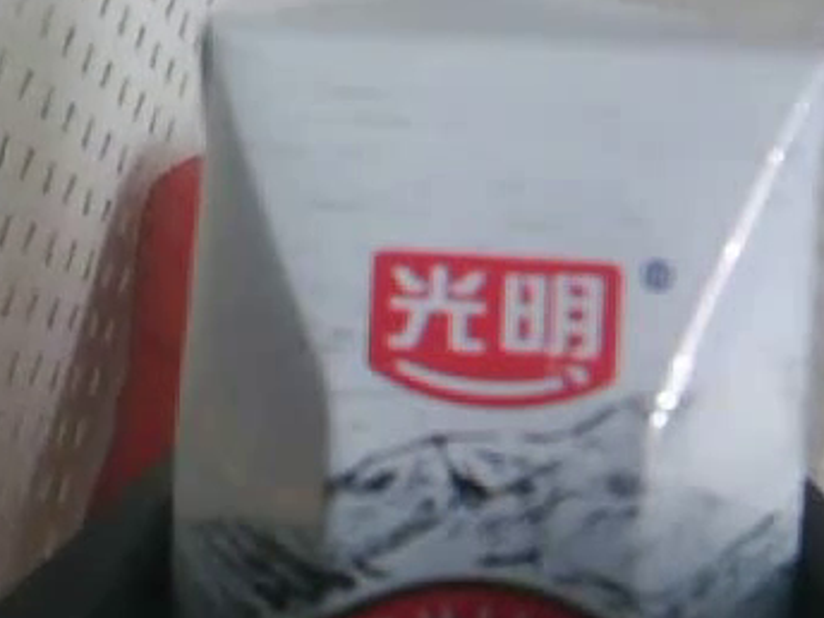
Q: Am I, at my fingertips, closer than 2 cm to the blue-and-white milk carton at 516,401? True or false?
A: false
